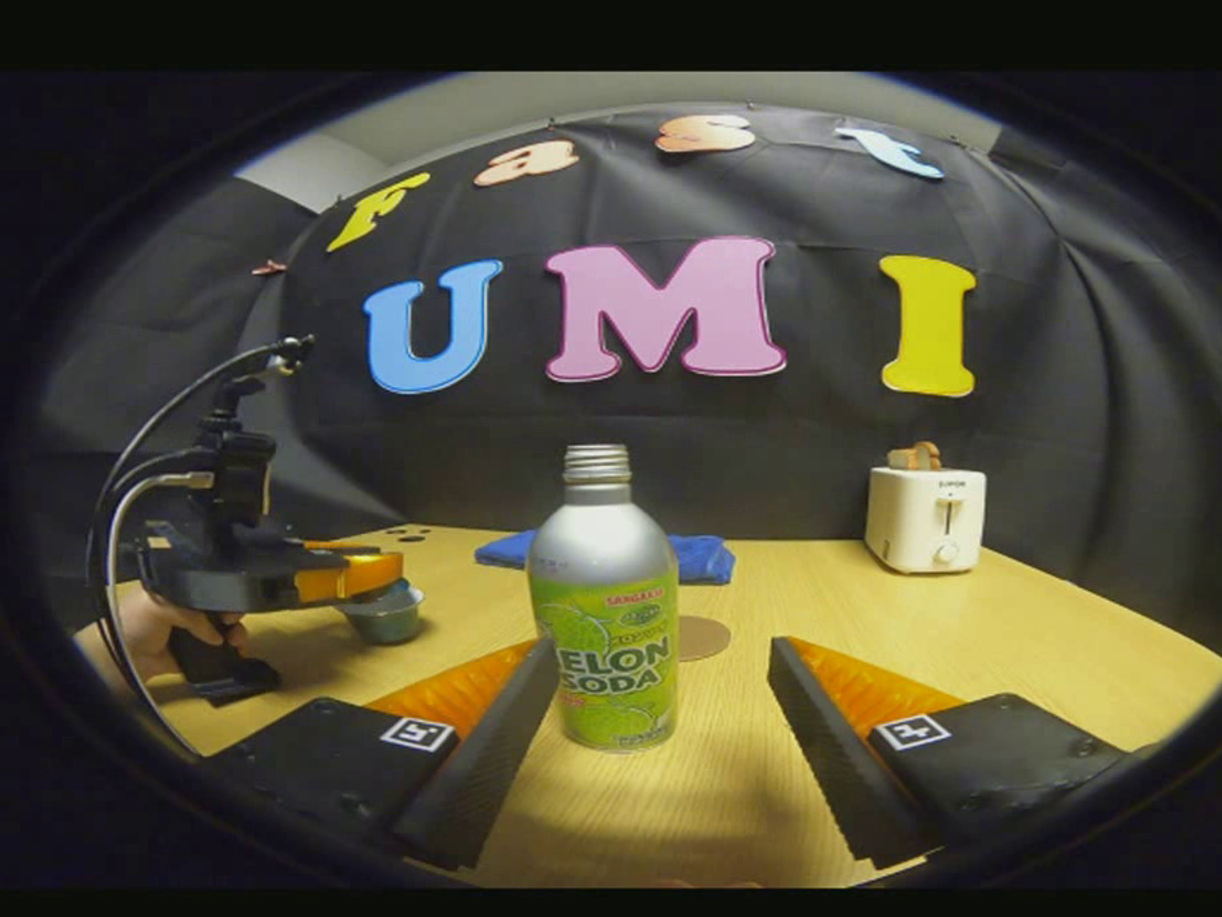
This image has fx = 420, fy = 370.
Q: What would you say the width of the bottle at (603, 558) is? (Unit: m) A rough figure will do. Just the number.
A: 0.07
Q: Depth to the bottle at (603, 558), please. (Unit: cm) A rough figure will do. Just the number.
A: 17
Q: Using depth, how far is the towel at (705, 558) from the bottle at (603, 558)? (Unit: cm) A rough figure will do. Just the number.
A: 36
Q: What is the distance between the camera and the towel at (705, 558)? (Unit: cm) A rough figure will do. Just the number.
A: 51
